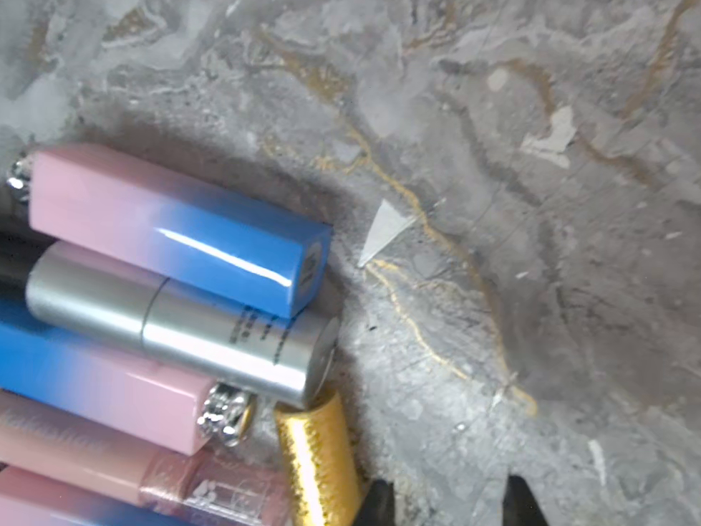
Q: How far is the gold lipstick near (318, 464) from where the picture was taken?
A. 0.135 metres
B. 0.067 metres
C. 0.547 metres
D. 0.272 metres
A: A.
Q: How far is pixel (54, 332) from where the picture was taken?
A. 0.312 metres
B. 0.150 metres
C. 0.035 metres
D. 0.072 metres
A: B.
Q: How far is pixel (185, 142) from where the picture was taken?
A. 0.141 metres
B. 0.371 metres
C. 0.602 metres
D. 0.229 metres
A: A.
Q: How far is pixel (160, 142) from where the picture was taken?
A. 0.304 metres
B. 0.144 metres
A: B.
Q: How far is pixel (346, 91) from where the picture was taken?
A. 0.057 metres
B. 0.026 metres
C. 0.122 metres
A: C.
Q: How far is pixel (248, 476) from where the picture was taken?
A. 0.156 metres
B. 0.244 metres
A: A.
